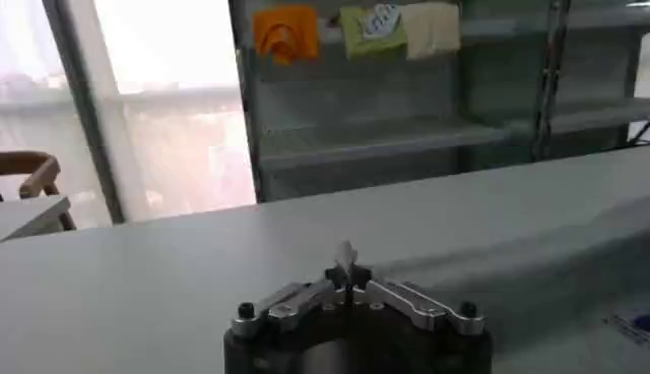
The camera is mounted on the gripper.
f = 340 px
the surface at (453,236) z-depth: 399 millimeters
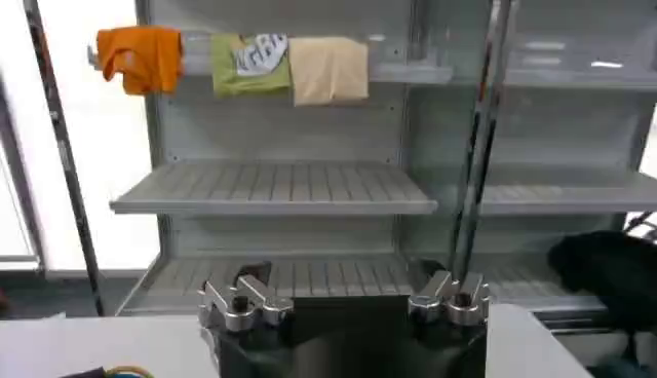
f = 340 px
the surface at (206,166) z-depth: 1196 millimeters
